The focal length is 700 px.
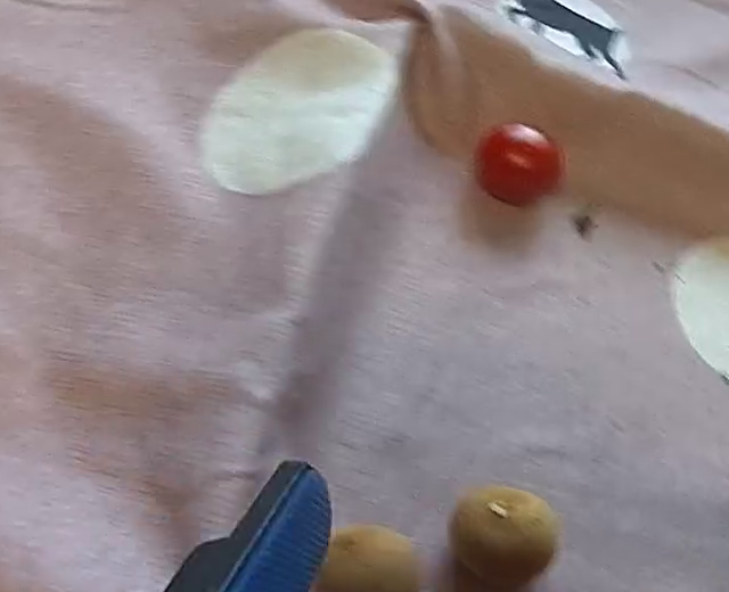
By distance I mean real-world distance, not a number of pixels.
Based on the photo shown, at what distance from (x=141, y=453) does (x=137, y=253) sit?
6.4 cm

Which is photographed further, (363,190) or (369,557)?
(363,190)

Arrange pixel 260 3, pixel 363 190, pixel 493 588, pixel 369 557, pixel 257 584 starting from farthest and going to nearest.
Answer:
pixel 260 3
pixel 363 190
pixel 493 588
pixel 369 557
pixel 257 584

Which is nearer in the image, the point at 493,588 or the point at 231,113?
the point at 493,588

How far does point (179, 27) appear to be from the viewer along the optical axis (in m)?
0.25

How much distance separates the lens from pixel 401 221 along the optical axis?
0.23 meters

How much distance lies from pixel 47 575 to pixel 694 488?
0.18 meters

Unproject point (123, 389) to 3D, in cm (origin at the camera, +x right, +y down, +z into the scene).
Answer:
(-6.3, 2.3, 17.1)

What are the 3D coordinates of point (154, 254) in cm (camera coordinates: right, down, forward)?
(-6.2, -1.2, 19.8)

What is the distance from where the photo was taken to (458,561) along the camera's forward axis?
0.567 ft

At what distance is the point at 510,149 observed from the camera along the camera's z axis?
0.762 ft

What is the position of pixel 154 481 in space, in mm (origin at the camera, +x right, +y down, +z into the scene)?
(-50, 41, 153)

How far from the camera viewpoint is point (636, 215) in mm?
252

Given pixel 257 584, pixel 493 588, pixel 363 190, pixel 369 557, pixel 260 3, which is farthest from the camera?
pixel 260 3

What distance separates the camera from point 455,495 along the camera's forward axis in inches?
7.21

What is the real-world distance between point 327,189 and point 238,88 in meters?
0.07

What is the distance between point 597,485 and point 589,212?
4.18 inches

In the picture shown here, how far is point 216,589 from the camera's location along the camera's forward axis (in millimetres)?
87

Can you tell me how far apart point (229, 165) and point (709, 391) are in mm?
175

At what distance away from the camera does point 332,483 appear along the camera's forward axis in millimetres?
180

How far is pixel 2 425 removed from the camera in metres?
0.17

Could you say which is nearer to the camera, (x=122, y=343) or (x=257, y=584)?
(x=257, y=584)

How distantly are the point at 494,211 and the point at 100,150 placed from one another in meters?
0.14
